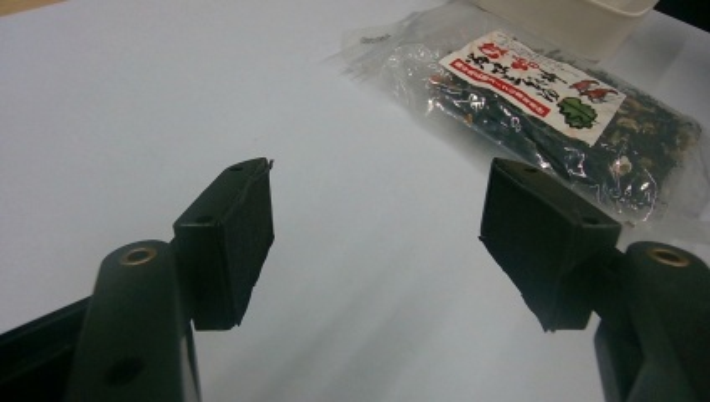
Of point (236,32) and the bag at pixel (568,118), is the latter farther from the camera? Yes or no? No.
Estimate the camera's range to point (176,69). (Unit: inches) 10.3
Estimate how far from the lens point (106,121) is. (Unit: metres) 0.224
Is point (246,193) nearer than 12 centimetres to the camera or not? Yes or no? Yes.
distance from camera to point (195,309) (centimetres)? 7.8
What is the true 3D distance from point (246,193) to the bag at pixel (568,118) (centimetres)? 24.2
